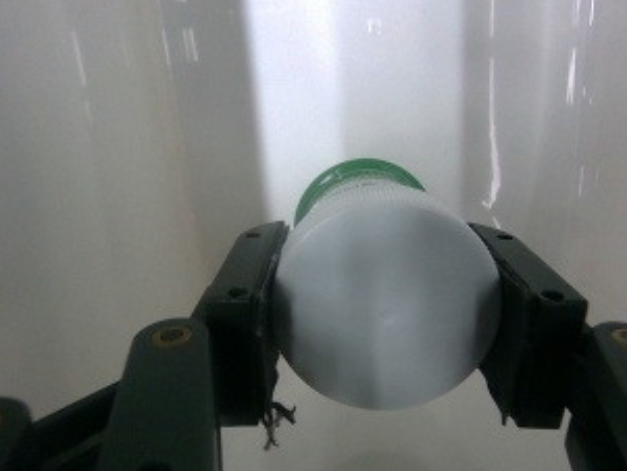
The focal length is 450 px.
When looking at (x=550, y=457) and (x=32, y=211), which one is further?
(x=550, y=457)

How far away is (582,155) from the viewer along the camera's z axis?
6.77 inches

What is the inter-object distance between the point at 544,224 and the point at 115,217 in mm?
175

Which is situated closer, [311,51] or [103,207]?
[311,51]

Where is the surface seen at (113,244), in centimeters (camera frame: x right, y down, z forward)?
(-8.3, 0.4, 19.0)

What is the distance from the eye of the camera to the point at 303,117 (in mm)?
170

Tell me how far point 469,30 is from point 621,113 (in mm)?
67

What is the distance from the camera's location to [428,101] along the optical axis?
0.547 feet

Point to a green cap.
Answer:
[359, 167]

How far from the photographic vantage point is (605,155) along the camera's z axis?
17.2 centimetres

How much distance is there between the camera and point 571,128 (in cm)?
16.9

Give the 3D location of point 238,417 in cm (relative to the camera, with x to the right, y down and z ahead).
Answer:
(-1.3, 3.2, 7.8)

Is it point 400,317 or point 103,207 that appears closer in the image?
point 400,317

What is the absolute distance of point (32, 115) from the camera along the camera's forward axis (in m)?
0.175

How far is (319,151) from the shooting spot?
17.4 centimetres

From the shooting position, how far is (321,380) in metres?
0.085

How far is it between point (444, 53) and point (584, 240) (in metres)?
0.097

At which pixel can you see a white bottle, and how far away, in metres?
(378, 334), 0.082 metres

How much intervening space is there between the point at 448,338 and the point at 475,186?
4.32 inches
